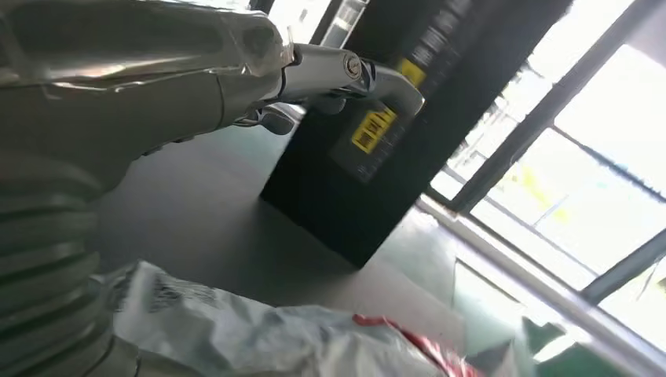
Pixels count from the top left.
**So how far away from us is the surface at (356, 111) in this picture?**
The surface at (356, 111) sits about 11.0 inches away.

